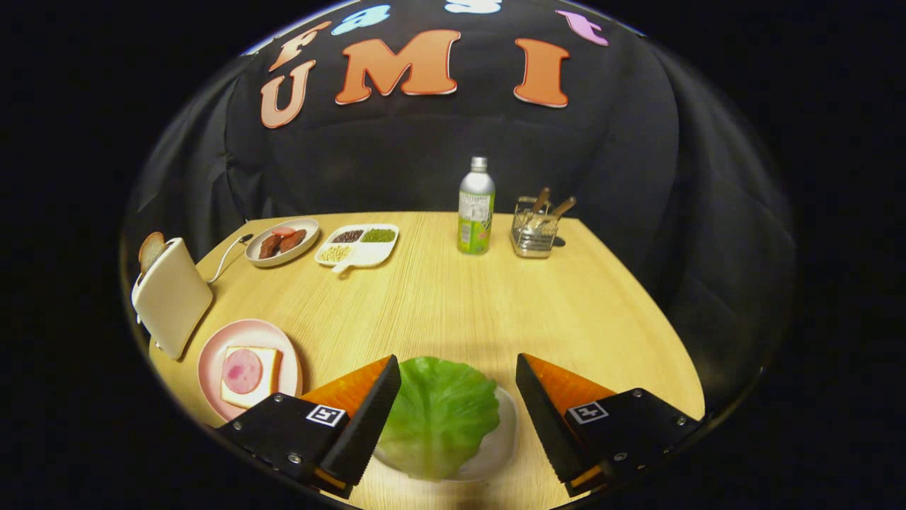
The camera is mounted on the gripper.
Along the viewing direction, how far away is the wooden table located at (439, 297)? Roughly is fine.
~34 cm

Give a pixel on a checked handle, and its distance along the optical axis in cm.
This image doesn't seem to have a checked handle in it.

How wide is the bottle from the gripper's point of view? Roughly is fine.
~6 cm

